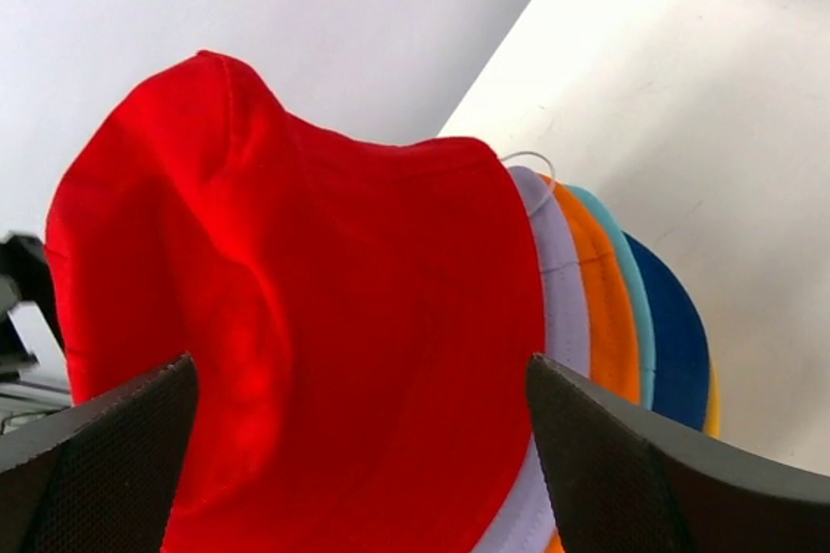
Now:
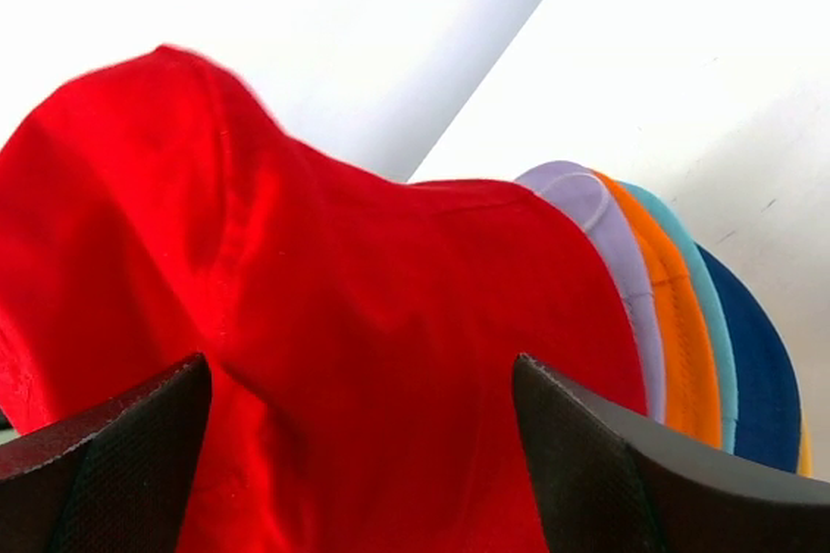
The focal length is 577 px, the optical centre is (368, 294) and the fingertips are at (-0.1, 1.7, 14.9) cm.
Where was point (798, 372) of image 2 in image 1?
[709, 336]
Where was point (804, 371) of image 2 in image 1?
[719, 341]
